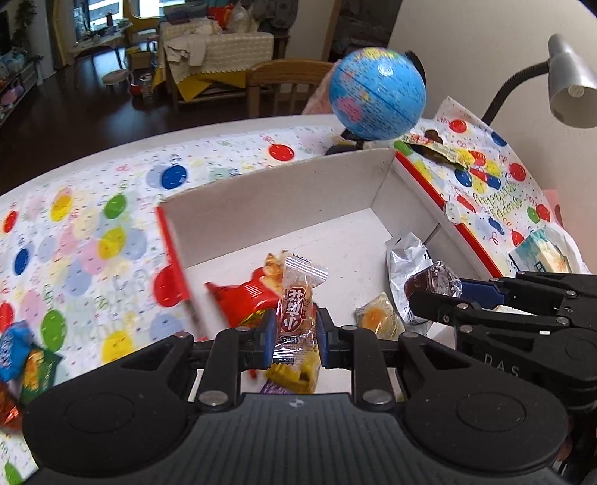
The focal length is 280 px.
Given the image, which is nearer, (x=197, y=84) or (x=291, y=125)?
(x=291, y=125)

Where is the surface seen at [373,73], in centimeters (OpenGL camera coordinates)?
(9.6, 21.6, -28.5)

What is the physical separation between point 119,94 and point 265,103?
1456 mm

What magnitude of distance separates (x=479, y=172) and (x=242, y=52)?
1.65 meters

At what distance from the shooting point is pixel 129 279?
0.28 metres

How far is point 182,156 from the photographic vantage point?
1.349ft

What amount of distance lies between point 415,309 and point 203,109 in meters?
2.09

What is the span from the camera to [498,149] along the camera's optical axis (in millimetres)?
498

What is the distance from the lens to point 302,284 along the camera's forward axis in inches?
6.53

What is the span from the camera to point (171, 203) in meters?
0.23

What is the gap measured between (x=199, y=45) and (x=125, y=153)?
1442 millimetres

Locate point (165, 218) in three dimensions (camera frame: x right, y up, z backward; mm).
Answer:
(-110, 26, -217)

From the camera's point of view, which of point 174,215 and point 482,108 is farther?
point 482,108

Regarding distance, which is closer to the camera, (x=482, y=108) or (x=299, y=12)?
(x=482, y=108)

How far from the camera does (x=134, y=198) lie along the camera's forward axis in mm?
352

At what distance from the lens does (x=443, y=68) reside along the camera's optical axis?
72.0cm

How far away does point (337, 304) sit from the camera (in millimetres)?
311

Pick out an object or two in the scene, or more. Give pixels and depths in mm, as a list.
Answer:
- red box (463,228): 265 mm
- candy bar (297,310): 154 mm
